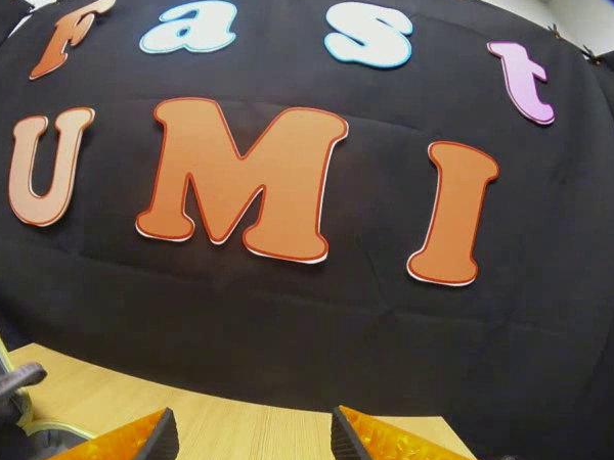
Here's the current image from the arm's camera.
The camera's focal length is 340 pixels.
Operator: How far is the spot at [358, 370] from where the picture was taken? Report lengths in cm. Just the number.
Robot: 59.5
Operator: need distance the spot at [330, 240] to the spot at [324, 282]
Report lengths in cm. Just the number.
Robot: 8.4
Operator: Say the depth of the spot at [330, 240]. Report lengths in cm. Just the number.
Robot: 56.7
